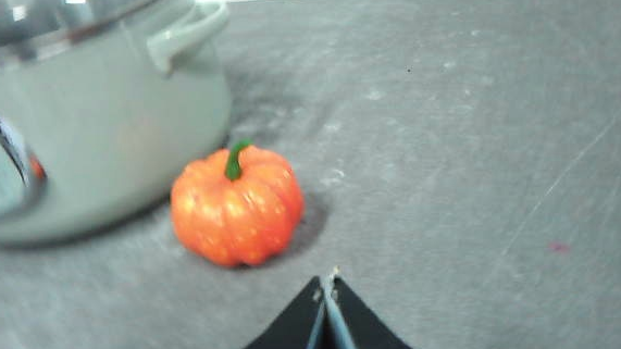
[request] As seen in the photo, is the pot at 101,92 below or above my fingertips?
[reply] Above.
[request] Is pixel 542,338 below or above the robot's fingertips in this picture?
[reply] Below.
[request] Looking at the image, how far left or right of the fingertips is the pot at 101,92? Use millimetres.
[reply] 138 millimetres to the left.
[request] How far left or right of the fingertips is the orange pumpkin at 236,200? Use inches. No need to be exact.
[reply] 2 inches to the left.
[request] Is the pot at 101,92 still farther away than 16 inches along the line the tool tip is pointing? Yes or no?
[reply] No.
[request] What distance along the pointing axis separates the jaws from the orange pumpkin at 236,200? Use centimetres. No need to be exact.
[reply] Around 15 centimetres.
